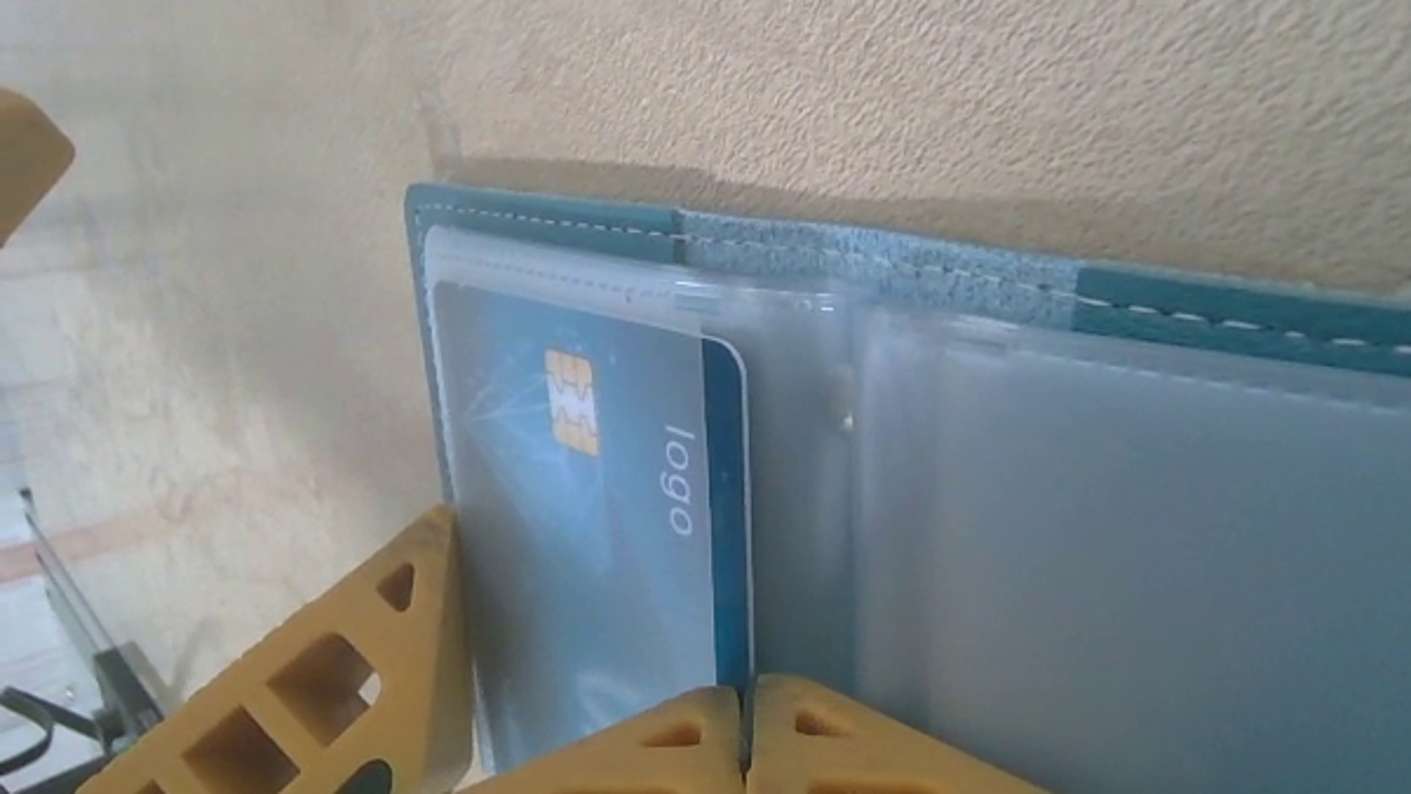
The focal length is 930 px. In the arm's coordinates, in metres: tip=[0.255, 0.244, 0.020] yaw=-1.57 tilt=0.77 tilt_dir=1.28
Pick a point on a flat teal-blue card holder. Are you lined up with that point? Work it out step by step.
Flat teal-blue card holder: pixel (1222, 297)
Where the gripper would land if lowered vertically: (798, 698)
Error right in the image ~ 0.036 m
Error up in the image ~ 0.047 m
Image right, in the arm's axes = (cos(yaw), sin(yaw)) = (cos(-1.57), sin(-1.57)) = (0.001, -1.000)
Image up, in the arm's axes = (-sin(yaw), cos(yaw)) = (1.000, 0.001)
Move = error right * image right + error up * image up = 0.036 * (0.001, -1.000) + 0.047 * (1.000, 0.001) = (0.047, -0.036) m
New position = tip + move = (0.255, 0.244) + (0.047, -0.036) = (0.302, 0.208) m
Distance to move = sqrt(0.047**2 + (-0.036)**2) = 0.059 m
Lined up (within 0.02 m)? 0.059 >= 0.02, so no
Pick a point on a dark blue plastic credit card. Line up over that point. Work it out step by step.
Dark blue plastic credit card: pixel (599, 517)
Where the gripper would land if lowered vertically: (798, 698)
Error right in the image ~ -0.026 m
Error up in the image ~ 0.015 m
Image right, in the arm's axes = (cos(yaw), sin(yaw)) = (cos(-1.57), sin(-1.57)) = (0.001, -1.000)
Image up, in the arm's axes = (-sin(yaw), cos(yaw)) = (1.000, 0.001)
Move = error right * image right + error up * image up = -0.026 * (0.001, -1.000) + 0.015 * (1.000, 0.001) = (0.015, 0.026) m
New position = tip + move = (0.255, 0.244) + (0.015, 0.026) = (0.270, 0.270) m
Distance to move = sqrt(0.015**2 + 0.026**2) = 0.030 m
Lined up to begin with (within 0.02 m)? 0.030 >= 0.02, so no
